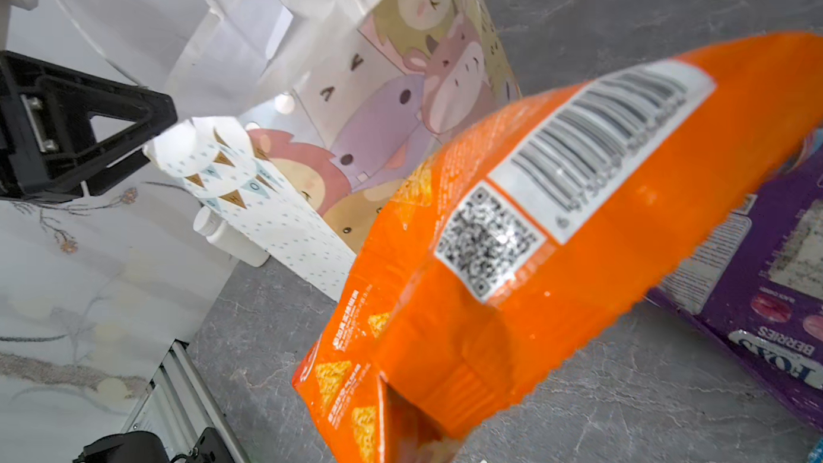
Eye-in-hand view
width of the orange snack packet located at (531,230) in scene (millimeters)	51
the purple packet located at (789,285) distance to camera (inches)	9
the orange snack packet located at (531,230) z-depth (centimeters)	8
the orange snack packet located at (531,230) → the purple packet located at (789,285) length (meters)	0.25
